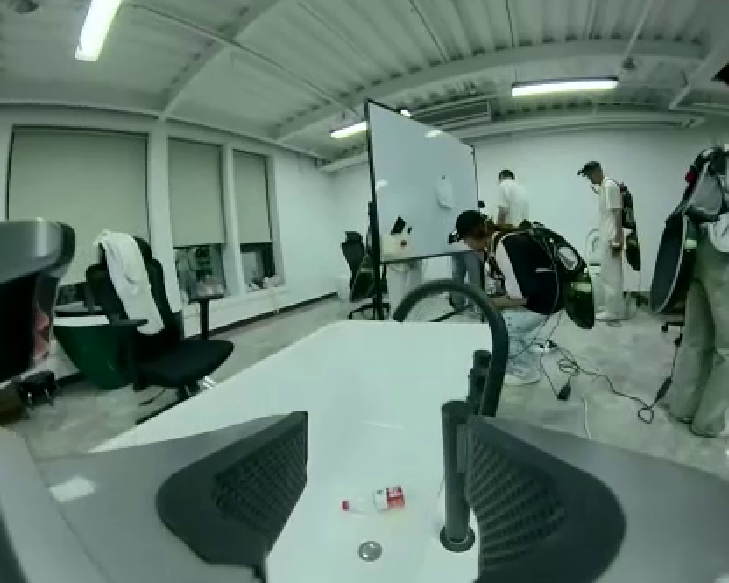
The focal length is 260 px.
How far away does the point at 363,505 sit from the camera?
69.3 centimetres

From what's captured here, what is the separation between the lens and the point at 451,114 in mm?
3026

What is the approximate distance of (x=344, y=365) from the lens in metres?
1.19

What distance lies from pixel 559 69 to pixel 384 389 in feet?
12.06

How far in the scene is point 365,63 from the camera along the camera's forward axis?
7.466 feet

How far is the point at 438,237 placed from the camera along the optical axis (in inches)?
64.15

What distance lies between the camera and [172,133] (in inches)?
101.50

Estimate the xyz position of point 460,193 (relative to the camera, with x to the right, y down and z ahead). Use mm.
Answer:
(686, -716, 1782)

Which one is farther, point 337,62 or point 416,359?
point 337,62

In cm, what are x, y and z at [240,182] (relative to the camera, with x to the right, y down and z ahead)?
(-184.3, -159.8, 361.5)

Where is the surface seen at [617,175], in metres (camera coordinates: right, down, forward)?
(3.417, -1.594, 2.533)

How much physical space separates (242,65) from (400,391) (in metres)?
3.14

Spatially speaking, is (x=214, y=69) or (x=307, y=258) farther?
(x=307, y=258)

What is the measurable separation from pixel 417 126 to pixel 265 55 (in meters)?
1.86

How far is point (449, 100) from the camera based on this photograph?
9.711 feet

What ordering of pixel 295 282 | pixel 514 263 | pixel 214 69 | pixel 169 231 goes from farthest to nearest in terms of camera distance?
1. pixel 295 282
2. pixel 169 231
3. pixel 214 69
4. pixel 514 263

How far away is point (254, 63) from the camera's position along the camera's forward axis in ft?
6.73

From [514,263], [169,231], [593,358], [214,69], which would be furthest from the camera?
[169,231]

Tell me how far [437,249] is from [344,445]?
122.3cm

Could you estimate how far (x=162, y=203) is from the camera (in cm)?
260.3

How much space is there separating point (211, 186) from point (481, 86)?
145.84 inches

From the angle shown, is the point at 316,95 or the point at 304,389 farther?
the point at 316,95

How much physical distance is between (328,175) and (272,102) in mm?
2042
